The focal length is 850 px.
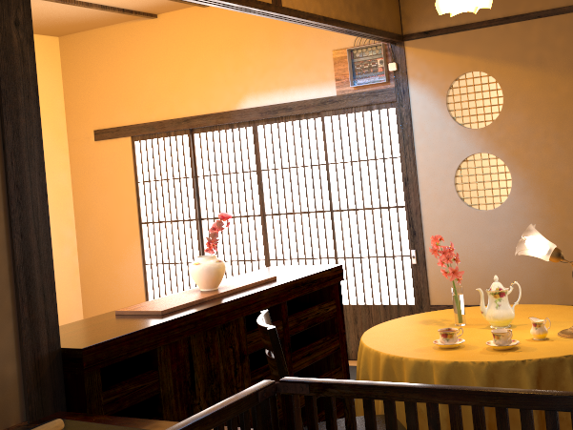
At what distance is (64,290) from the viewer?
8.05 metres

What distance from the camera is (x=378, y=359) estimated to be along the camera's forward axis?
3916mm

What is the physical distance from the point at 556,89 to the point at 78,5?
3.71m

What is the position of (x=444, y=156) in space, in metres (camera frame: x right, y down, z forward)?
(1.17, -0.43, 6.30)

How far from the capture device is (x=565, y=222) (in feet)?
19.4

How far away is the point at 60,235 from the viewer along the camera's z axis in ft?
26.4

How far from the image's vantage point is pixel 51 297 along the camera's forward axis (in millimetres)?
3141

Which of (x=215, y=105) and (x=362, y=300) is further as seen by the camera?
(x=362, y=300)

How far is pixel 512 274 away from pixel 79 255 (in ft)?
13.7

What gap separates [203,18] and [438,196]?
8.50 ft

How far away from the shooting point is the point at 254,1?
450cm

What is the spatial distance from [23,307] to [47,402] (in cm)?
37

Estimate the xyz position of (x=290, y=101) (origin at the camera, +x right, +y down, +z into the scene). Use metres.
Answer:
(0.03, -0.93, 6.90)

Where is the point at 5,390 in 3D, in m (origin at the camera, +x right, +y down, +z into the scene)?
(-0.97, 0.61, 2.96)

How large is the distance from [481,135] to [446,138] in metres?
0.26

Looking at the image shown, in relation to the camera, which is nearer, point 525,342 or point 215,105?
point 525,342

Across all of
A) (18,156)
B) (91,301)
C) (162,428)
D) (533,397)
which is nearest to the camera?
(533,397)

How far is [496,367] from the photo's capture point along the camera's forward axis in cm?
353

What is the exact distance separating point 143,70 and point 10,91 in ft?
15.5

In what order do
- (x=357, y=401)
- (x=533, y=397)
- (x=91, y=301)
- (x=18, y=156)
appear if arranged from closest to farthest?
(x=533, y=397) → (x=18, y=156) → (x=357, y=401) → (x=91, y=301)

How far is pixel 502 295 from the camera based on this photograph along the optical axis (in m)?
4.14

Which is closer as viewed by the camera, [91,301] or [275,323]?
[275,323]

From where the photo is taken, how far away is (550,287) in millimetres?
6016
